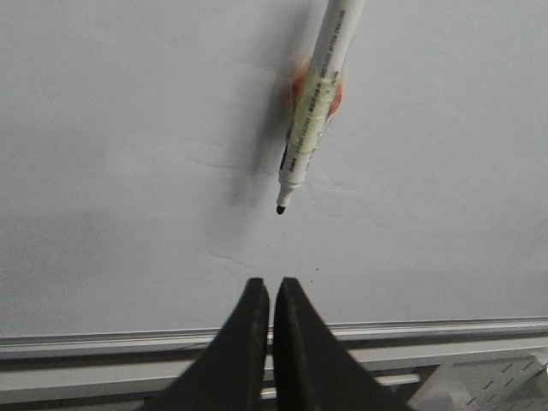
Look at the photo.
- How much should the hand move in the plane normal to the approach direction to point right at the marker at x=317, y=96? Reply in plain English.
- Correction is 2.2 cm to the right and 4.3 cm up.
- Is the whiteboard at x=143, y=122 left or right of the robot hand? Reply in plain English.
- Confirmed: left.
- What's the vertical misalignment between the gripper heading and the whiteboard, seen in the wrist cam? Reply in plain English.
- Estimate: 3.0 cm up.
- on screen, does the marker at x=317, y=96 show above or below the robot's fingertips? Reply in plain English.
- The marker at x=317, y=96 appears above the robot's fingertips in the 2D image.
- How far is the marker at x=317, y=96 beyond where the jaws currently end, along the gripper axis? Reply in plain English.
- Estimated 10.0 cm.
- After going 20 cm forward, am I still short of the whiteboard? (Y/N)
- N
